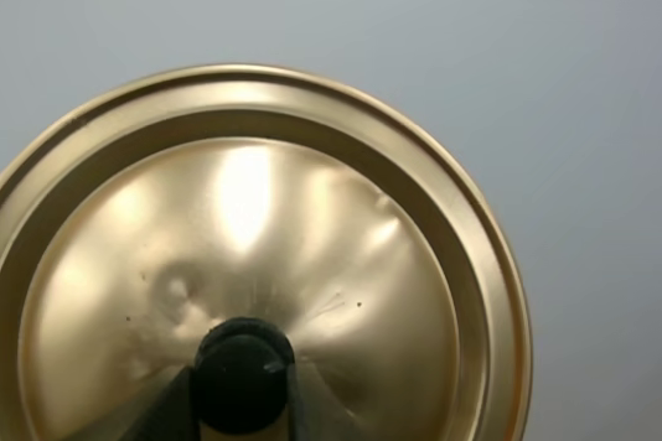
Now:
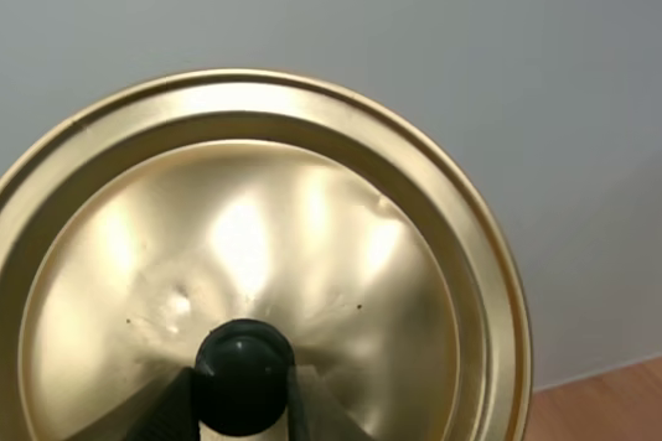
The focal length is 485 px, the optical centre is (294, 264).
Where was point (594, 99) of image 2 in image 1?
[554, 355]
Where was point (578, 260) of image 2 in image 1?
out of view
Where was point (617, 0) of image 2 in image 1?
[558, 284]
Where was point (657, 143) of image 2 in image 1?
[619, 394]
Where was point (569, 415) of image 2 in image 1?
out of view
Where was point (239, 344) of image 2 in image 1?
moved
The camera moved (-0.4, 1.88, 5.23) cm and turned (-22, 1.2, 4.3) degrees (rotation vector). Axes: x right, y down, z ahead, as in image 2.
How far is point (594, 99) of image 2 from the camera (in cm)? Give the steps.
Same point in image 1: (554, 355)
Lens distortion: small
Without the rotation = (554, 355) rotated by (22, -1.2, -4.3) degrees = (543, 147)
Shift in x = 543 − 594 = -51 px
Pixels from centre = 543 − 294 = 249 px
Depth = (focal length × move right − pixels from centre × move ahead) / shift = (485 × (-0.4) − 249 × 5.23) / (-51) = (-194 − 1302.27) / (-51) = -1496.27 / (-51) = 29.3 cm
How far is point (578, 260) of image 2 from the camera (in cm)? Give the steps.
Same point in image 1: out of view, so can't triangulate
Depth by eye ≈ 37.3 cm
